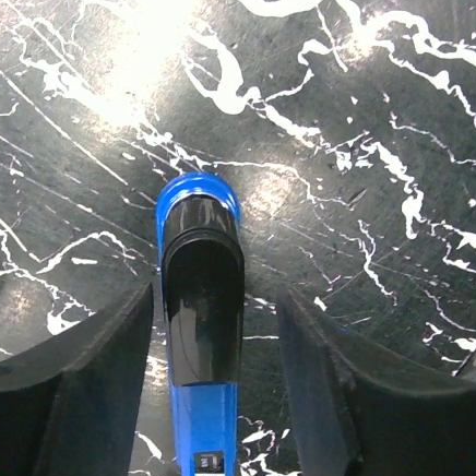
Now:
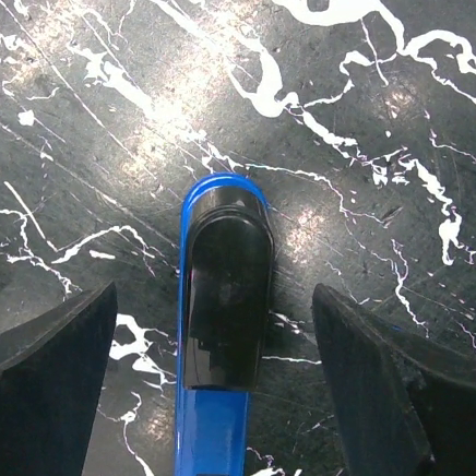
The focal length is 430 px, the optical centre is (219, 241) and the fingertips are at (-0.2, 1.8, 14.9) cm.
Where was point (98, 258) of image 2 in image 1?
[81, 264]
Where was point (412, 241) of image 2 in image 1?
[377, 220]
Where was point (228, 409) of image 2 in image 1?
[217, 398]
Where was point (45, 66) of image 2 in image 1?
[1, 82]
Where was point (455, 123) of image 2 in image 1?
[414, 104]
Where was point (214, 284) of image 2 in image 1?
[191, 299]
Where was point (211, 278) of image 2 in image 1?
[188, 294]
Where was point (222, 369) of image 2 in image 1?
[206, 369]
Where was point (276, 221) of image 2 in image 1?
[248, 213]
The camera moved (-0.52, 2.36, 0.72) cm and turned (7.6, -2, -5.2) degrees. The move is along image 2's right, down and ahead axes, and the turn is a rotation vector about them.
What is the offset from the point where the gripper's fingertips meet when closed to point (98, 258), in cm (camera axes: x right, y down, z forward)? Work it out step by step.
In image 1: (81, 264)
Lens distortion: small
Without the rotation = (81, 264) rotated by (-7.6, 2, 5.2) degrees = (91, 309)
Shift in y = 309 − 258 = 51 px
Pixels from centre = 309 − 241 = 68 px
Depth = (focal length × move down − pixels from centre × move ahead) / shift = (430 × 2.36 − 68 × 0.72) / 51 = (1014.8 − 48.96) / 51 = 965.84 / 51 = 18.9 cm
Right of the camera = (x − centre x) × depth / focal length = (98 − 219) × 18.9 / 430 = -5.3 cm
Down from the camera = (y − centre y) × depth / focal length = (258 − 241) × 18.9 / 430 = 0.7 cm
Offset = (right, down, depth) − fingertips = (-5.3, 0.7, 18.9) − (-0.2, 1.8, 14.9) = (-5.1, -1.1, 4.0) cm
Between the fingers? no
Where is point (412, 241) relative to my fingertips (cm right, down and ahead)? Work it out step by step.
In image 1: (377, 220)
Lens distortion: small
Without the rotation = (377, 220) rotated by (-7.6, 2, 5.2) degrees = (394, 293)
Shift in y = 293 − 241 = 52 px
Pixels from centre = 293 − 241 = 52 px
Depth = (focal length × move down − pixels from centre × move ahead) / shift = (430 × 2.36 − 52 × 0.72) / 52 = (1014.8 − 37.44) / 52 = 977.36 / 52 = 18.8 cm
Right of the camera = (x − centre x) × depth / focal length = (412 − 219) × 18.8 / 430 = 8.4 cm
Down from the camera = (y − centre y) × depth / focal length = (241 − 241) × 18.8 / 430 = 0.0 cm
Offset = (right, down, depth) − fingertips = (8.4, 0.0, 18.8) − (-0.2, 1.8, 14.9) = (8.6, -1.8, 3.9) cm
Between the fingers? no
